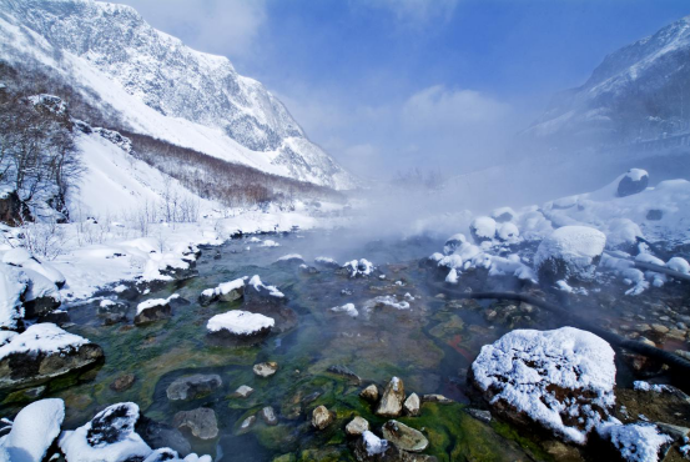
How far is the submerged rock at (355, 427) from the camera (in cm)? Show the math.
Opposite edges: (345, 426), (369, 425)
Actual size ≈ 33.4 cm
Apparent size = √((369 − 345)² + (426 − 425)²) = 24 px
Focal length ≈ 280 px
Depth = focal length × actual size ÷ apparent size = 280 × 33.4 ÷ 24 = 389.7 cm
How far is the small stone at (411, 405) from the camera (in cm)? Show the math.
Opposite edges: (413, 392), (413, 416)
Actual size ≈ 37.0 cm
Apparent size = 416 − 392 = 24 px
Depth = focal length × actual size ÷ apparent size = 280 × 37.0 ÷ 24 = 431.7 cm
